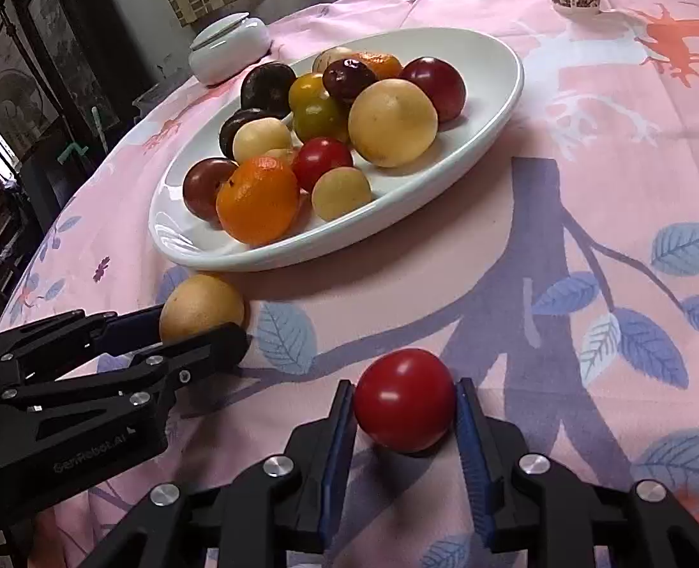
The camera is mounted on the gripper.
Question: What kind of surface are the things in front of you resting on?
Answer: They are on a table covered with a pink patterned tablecloth.

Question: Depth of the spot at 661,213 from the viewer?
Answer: The spot at 661,213 sits about 0.125 metres away.

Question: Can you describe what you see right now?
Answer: Two black grippers each hold a small round fruit, one red and one tan, in front of a white oval plate of assorted small fruits on a pink tablecloth.

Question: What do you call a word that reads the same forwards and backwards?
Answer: A palindrome

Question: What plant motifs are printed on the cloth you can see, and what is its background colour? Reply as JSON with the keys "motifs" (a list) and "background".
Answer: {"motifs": ["tree", "branches", "leaves"], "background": "pink"}

